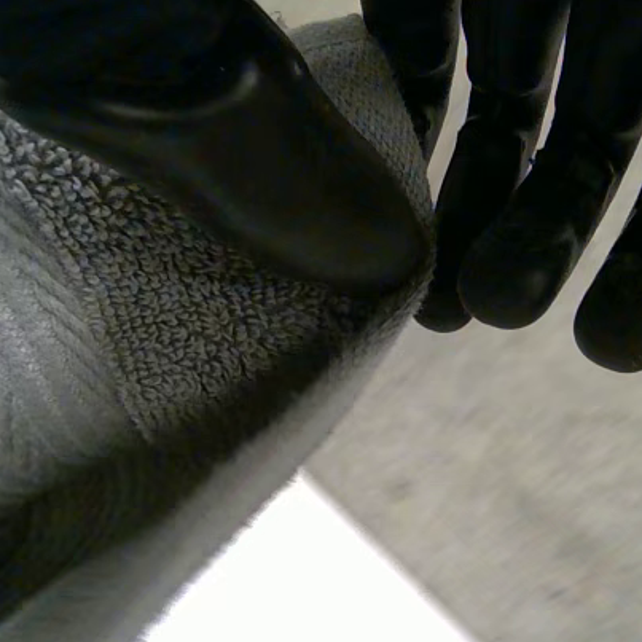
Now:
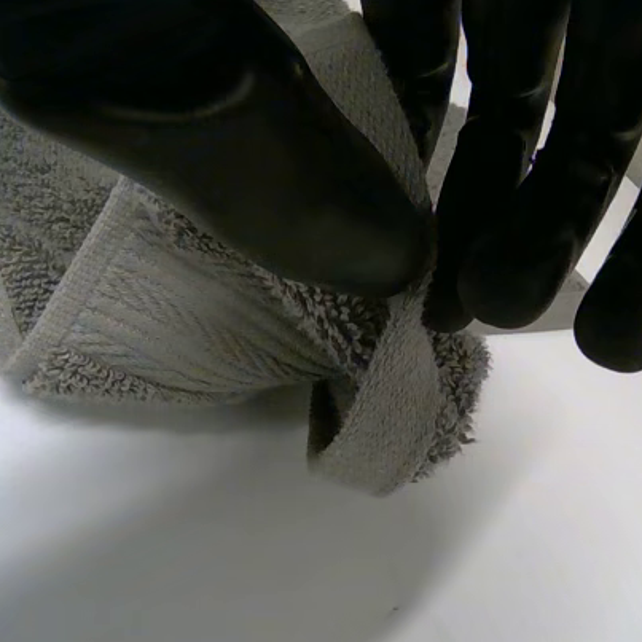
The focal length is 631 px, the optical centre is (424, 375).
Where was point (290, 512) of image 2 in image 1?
out of view
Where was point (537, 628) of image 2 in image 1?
out of view
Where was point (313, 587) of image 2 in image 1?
out of view
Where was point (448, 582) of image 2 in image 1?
out of view
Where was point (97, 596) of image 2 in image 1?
out of view
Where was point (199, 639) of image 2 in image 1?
out of view
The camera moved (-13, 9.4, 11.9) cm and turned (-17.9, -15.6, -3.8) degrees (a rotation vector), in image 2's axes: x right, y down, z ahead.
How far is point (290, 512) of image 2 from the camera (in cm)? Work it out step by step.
Match in image 1: out of view, so can't triangulate
Estimated depth ~ 17.9 cm
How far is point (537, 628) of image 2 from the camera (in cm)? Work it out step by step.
Match in image 1: out of view, so can't triangulate
Estimated depth ~ 20.1 cm
